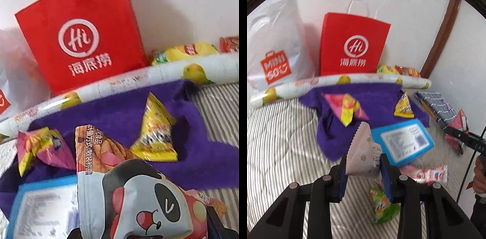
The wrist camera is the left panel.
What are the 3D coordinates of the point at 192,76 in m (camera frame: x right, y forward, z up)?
(0.133, 0.368, 0.085)

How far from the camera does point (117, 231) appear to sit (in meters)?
0.066

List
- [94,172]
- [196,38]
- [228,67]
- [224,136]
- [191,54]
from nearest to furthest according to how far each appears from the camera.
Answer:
1. [94,172]
2. [224,136]
3. [228,67]
4. [191,54]
5. [196,38]

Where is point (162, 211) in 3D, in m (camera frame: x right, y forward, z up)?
(0.016, 0.072, -0.035)

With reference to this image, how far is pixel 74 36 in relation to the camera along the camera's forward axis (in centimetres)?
39.9

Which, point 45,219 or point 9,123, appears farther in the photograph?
point 9,123

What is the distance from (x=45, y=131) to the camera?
0.340 m

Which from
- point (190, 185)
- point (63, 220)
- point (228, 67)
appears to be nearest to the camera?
point (63, 220)

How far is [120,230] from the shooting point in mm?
65

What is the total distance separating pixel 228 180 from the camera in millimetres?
209

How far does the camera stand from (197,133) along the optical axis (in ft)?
0.823

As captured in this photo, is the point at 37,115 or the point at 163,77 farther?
the point at 37,115

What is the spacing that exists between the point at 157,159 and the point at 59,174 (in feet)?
0.539

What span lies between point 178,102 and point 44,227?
0.858ft

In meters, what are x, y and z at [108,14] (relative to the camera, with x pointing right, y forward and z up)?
(-0.028, 0.369, 0.207)

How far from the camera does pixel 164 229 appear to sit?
0.229 ft

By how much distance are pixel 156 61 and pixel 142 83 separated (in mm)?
92

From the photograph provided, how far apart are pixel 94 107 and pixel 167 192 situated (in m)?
0.344

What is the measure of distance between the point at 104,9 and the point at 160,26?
179mm

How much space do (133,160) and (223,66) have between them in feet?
1.156

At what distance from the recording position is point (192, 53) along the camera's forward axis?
1.434ft

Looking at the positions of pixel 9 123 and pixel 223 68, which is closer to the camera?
pixel 223 68

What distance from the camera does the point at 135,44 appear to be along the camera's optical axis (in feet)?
1.337
